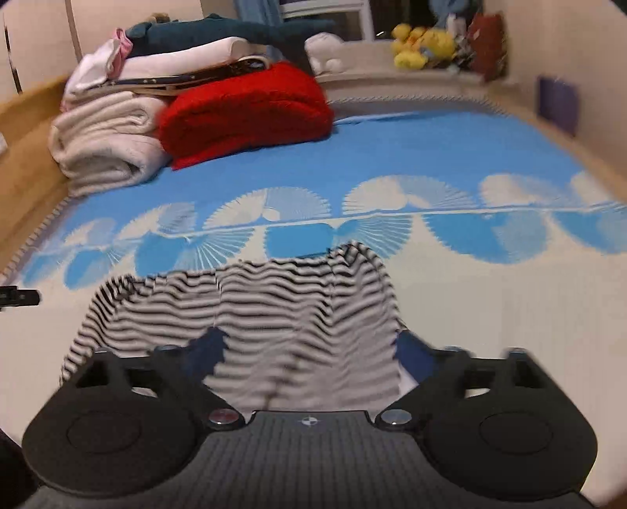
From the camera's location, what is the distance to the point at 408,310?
0.389 meters

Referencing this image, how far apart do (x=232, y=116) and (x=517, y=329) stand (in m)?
0.941

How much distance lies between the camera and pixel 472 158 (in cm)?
70.6

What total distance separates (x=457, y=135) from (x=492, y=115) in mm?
402

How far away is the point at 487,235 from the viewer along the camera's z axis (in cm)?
47.1

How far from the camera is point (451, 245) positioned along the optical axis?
18.51 inches

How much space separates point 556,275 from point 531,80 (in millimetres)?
1312

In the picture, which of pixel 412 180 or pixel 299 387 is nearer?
pixel 299 387

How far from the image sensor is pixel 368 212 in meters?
0.576

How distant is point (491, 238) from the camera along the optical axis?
46.5 cm

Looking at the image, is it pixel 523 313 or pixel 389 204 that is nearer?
pixel 523 313

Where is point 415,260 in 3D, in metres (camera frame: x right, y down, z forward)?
(0.169, -0.007, 0.457)

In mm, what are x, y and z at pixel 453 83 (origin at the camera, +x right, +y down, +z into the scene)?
(733, -932, 1165)

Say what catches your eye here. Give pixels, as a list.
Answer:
- striped garment (251, 305)

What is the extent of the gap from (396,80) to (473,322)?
4.325ft

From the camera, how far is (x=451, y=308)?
0.377m

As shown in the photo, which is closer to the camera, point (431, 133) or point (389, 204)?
point (389, 204)

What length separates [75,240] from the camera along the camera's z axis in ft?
2.438
